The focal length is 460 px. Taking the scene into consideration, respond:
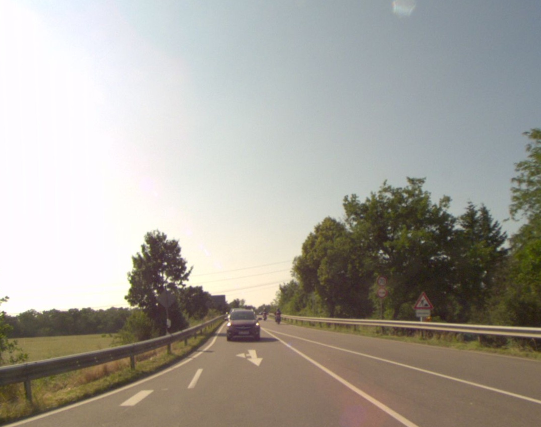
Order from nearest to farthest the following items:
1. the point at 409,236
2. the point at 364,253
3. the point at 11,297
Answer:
the point at 11,297 → the point at 409,236 → the point at 364,253

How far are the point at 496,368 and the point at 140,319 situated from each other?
21466mm

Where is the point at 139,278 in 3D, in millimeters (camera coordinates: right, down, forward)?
(-8926, 4454, 30718)

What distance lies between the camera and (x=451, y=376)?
9841 mm

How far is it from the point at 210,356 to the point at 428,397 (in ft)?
30.9

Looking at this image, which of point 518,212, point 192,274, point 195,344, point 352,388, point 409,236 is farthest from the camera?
point 518,212

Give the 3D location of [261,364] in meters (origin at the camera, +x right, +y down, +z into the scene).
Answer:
(-0.27, 4.40, 12.95)

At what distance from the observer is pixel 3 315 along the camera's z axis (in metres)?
12.7

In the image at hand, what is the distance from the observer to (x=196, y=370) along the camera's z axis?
38.9 feet

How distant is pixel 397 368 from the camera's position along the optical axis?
37.1 feet

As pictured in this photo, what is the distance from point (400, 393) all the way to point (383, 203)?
22.1m

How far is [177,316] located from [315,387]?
24.3 meters

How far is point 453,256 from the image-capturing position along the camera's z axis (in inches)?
1032

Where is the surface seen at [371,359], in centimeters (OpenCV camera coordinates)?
(310, 444, 1355)

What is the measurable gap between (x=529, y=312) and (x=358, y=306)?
50.8 feet

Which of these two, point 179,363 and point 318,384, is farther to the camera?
point 179,363

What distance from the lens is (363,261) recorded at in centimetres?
2885

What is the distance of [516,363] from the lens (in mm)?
12008

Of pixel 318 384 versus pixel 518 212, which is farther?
pixel 518 212

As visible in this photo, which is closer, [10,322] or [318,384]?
[318,384]

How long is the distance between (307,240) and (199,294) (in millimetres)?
31602

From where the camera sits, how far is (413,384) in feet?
29.6

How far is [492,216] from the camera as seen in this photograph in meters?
58.1
